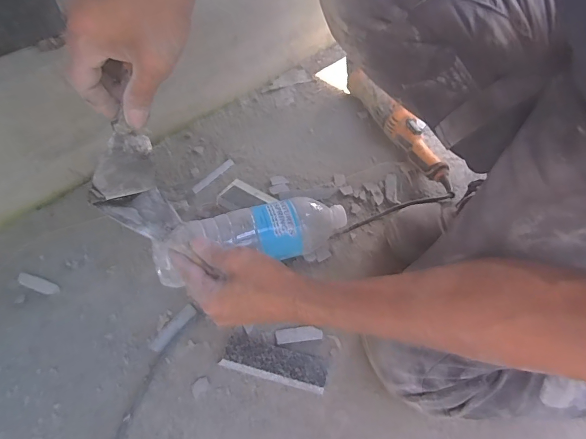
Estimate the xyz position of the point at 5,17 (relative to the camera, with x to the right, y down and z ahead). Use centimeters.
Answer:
(-34.8, -24.5, 46.5)

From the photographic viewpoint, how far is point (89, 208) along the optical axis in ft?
1.885

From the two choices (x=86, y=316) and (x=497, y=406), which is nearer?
(x=497, y=406)

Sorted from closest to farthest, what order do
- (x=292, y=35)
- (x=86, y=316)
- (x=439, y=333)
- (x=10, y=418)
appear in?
(x=439, y=333) → (x=10, y=418) → (x=86, y=316) → (x=292, y=35)

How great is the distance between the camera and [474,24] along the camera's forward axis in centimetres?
37.0

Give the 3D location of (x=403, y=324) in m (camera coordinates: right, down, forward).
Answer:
(0.090, 0.086, 0.312)

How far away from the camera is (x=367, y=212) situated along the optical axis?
1.960 feet

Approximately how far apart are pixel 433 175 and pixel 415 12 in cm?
31.7

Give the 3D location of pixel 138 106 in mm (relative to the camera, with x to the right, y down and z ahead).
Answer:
(-138, -100, 342)

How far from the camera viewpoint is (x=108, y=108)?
1.141ft

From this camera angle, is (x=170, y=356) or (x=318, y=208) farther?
(x=318, y=208)

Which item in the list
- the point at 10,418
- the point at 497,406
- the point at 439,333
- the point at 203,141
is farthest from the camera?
the point at 203,141

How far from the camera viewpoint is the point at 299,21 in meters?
0.850

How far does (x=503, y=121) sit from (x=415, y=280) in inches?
8.18

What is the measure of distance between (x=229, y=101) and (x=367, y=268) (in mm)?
452

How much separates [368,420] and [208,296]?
22.1 centimetres

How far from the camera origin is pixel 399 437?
0.404 metres

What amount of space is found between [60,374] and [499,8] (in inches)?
23.45

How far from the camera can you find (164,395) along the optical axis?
1.356ft

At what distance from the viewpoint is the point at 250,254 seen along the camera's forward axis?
1.221 feet

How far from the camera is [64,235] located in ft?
1.771

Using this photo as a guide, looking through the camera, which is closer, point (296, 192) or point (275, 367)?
point (275, 367)

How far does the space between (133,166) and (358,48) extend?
10.43 inches
